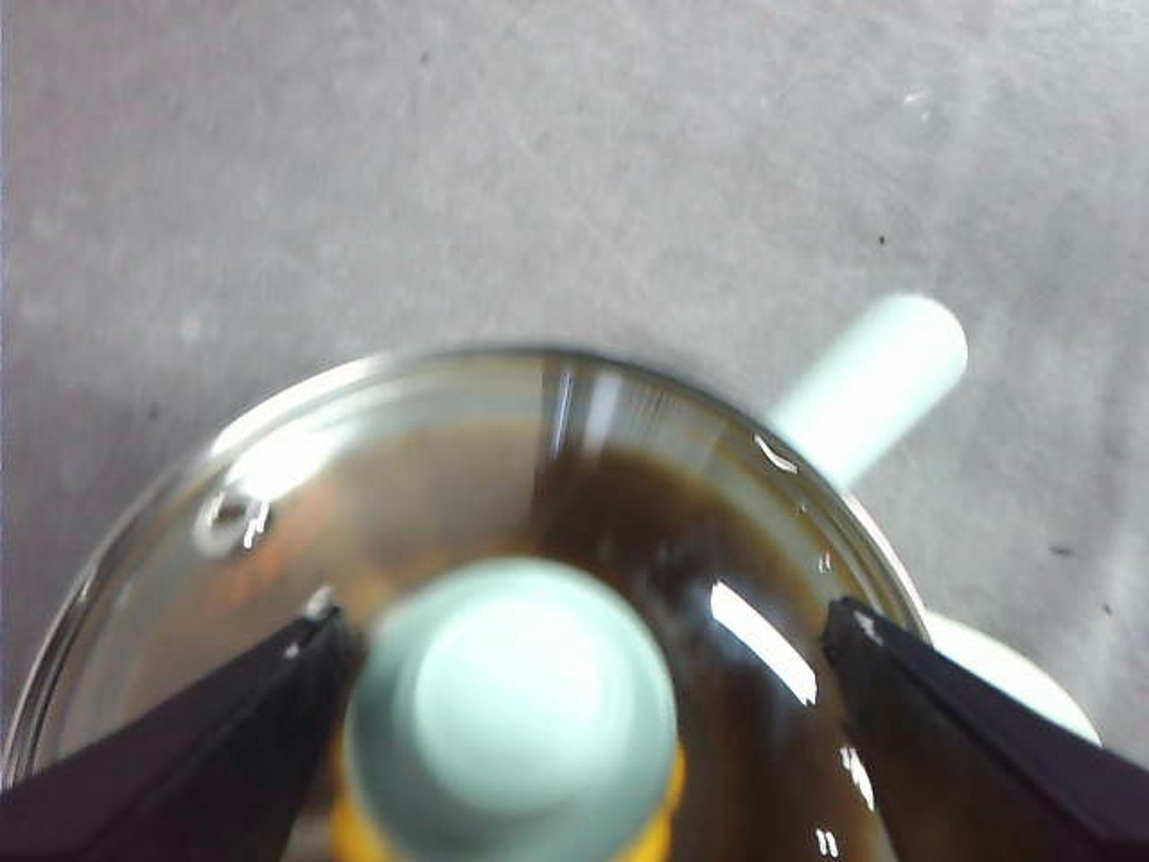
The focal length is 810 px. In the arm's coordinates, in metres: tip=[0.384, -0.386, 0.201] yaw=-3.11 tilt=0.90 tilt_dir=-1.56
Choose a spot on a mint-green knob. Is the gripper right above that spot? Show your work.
Mint-green knob: at (512, 710)
Where the gripper would land: (594, 627)
Offset right in the image ≈ -0.011 m
Offset up in the image ≈ -0.014 m
Image right, in the arm's axes = (cos(yaw), sin(yaw)) = (cos(-3.11), sin(-3.11)) = (-1.000, -0.032)
Image up, in the arm's axes = (-sin(yaw), cos(yaw)) = (0.032, -1.000)
Move = offset right × image right + offset up × image up = -0.011 × (-1.000, -0.032) + (-0.014) × (0.032, -1.000) = (0.011, 0.014) m
Goal = tip + move = (0.384, -0.386) + (0.011, 0.014) = (0.395, -0.372) m
Length of the move = √(0.011² + 0.014²) = 0.018 m
Lined up (within 0.02 m)? 0.018 < 0.02, so yes
